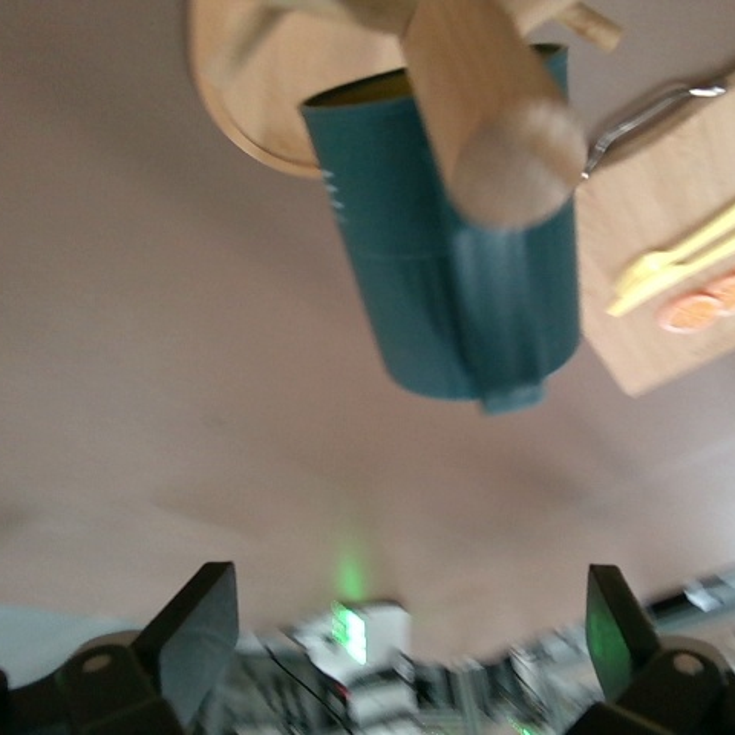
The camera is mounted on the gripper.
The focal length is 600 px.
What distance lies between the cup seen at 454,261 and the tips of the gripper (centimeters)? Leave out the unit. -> 9.3
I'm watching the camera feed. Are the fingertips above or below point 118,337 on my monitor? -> below
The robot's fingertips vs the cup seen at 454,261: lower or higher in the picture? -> lower
